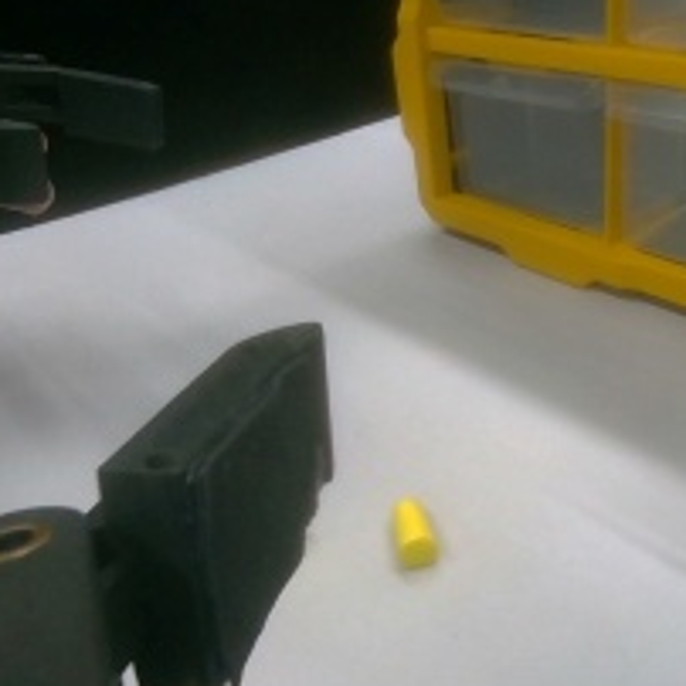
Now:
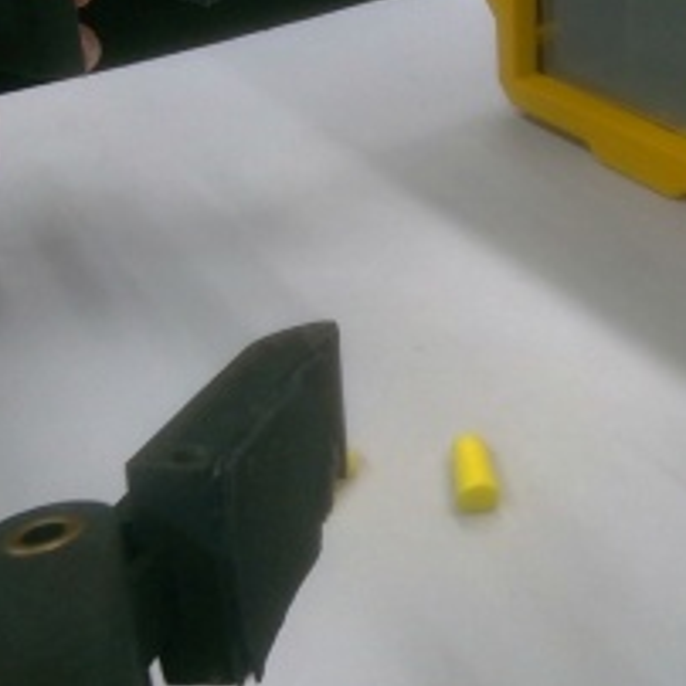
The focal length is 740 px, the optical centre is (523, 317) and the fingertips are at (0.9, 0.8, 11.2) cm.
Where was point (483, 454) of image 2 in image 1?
[421, 513]
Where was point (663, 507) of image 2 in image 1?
[594, 548]
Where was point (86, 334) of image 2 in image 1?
[37, 453]
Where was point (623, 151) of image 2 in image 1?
[534, 251]
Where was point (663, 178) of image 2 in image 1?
[572, 270]
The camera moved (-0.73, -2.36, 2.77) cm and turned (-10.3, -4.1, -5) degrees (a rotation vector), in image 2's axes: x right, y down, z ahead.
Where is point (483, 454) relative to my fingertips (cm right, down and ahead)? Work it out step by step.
In image 1: (421, 513)
Lens distortion: small
Without the rotation = (421, 513) rotated by (10.3, 4.1, 5) degrees = (466, 368)
Parallax in y = 368 - 454 = -86 px
Pixels from centre = 368 - 317 = 51 px
Depth = (focal length * move down - pixels from centre * move ahead) / parallax = (740 * (-2.36) - 51 * 2.77) / (-86) = (-1746.4 - 141.27) / (-86) = -1887.67 / (-86) = 21.9 cm
Right of the camera = (x - centre x) * depth / focal length = (483 - 523) * 21.9 / 740 = -1.2 cm
Down from the camera = (y - centre y) * depth / focal length = (454 - 317) * 21.9 / 740 = 4.1 cm
Offset = (right, down, depth) - fingertips = (-1.2, 4.1, 21.9) - (0.9, 0.8, 11.2) = (-2.1, 3.3, 10.7) cm
Would the fingertips close on that exact spot? no
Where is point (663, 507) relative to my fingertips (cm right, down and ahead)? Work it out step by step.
In image 1: (594, 548)
Lens distortion: small
Without the rotation = (594, 548) rotated by (10.3, 4.1, 5) degrees = (630, 417)
Parallax in y = 417 - 507 = -90 px
Pixels from centre = 417 - 317 = 100 px
Depth = (focal length * move down - pixels from centre * move ahead) / parallax = (740 * (-2.36) - 100 * 2.77) / (-90) = (-1746.4 - 277) / (-90) = -2023.4 / (-90) = 22.5 cm
Right of the camera = (x - centre x) * depth / focal length = (663 - 523) * 22.5 / 740 = 4.3 cm
Down from the camera = (y - centre y) * depth / focal length = (507 - 317) * 22.5 / 740 = 5.8 cm
Offset = (right, down, depth) - fingertips = (4.3, 5.8, 22.5) - (0.9, 0.8, 11.2) = (3.4, 5.0, 11.3) cm
Would the fingertips close on that exact spot? no
